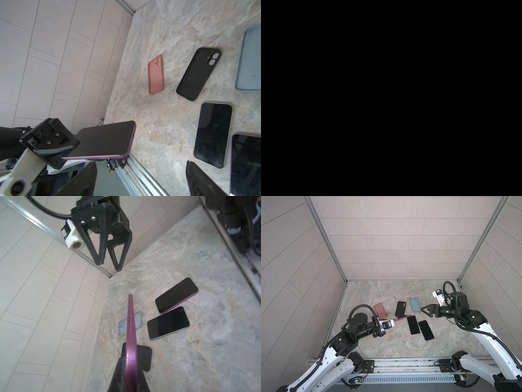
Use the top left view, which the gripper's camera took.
Prompt: Say whether the raised phone at (103, 141) is left of the gripper. True or false?
Response: True.

Prompt: With respect to the TCP, which is closer, the purple-rimmed phone at (255, 164) or the black case at (198, 72)?
Response: It's the purple-rimmed phone that's closer.

Prompt: Along the gripper's forward direction, how far do the fingertips have left to the raised phone at (103, 141)?
Response: 9 cm in the pointing direction.

Prompt: Which one's closer to the fingers, the pale-rimmed phone at (212, 134) or the pink case at (155, 74)?
Response: Nearer: the pale-rimmed phone

